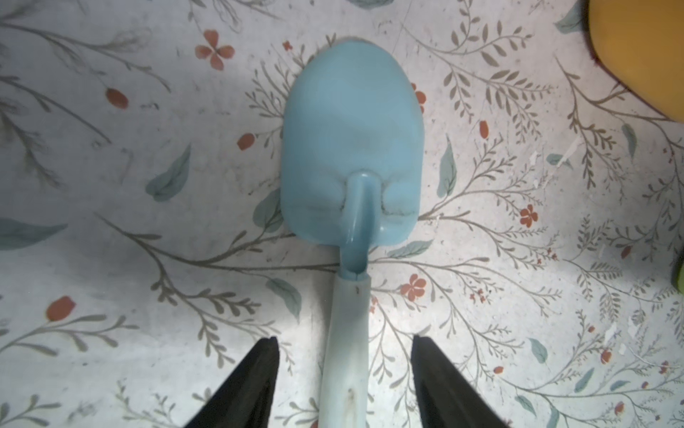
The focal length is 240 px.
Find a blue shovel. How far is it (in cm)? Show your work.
Pixel: (352, 128)
Edge pixels: (292, 230), (406, 238)
Span in the image = sqrt((406 - 292)^2 + (238 - 230)^2) = 114 px
Real span: about 5.4 cm
Depth = focal length * real span / span in the image = 240 * 5.4 / 114 = 11.4 cm
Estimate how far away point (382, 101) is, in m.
0.113
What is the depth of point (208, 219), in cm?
10.8
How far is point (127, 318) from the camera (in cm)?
10.5
